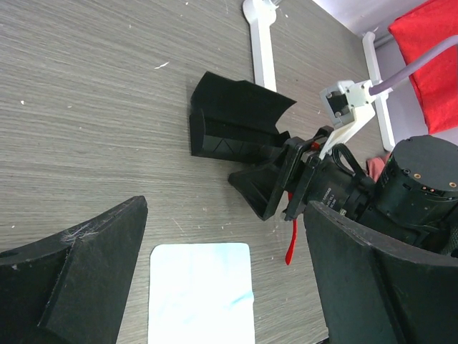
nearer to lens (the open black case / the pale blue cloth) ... pale blue cloth
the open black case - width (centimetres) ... 10.0
